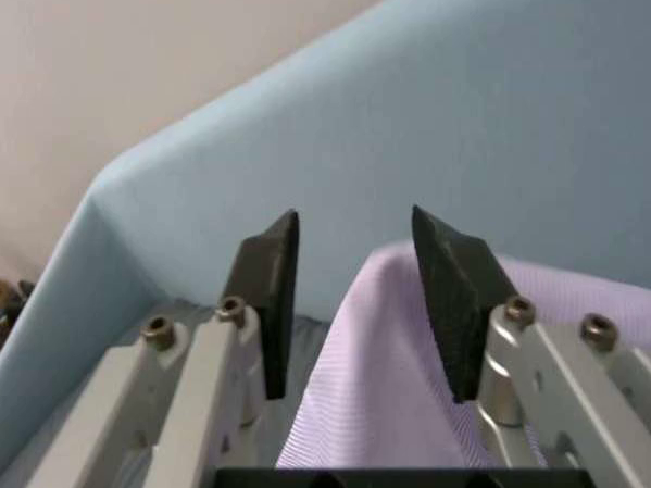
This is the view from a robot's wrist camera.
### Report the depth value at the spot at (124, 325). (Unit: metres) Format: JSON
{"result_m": 1.189}

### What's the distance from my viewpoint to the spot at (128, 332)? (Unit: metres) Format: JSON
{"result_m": 1.163}

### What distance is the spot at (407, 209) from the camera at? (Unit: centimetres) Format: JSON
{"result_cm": 50.1}

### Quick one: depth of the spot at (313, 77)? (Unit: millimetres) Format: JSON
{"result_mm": 506}

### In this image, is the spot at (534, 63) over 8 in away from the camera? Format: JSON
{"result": true}

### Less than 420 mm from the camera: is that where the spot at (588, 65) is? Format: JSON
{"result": true}

